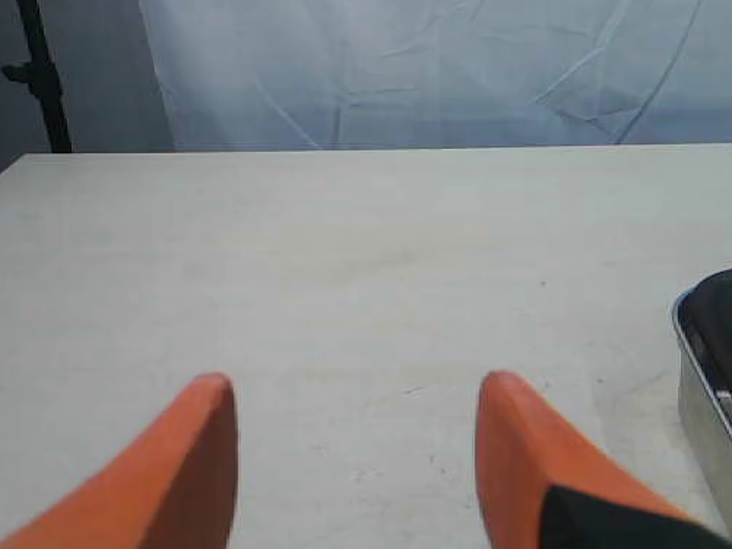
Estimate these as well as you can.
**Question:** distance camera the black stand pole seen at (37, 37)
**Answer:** 71.2 cm

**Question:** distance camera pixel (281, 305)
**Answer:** 47.7 cm

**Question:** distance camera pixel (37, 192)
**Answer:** 63.8 cm

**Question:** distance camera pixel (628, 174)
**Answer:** 61.9 cm

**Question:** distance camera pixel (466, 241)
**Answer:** 53.7 cm

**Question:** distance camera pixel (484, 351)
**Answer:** 43.1 cm

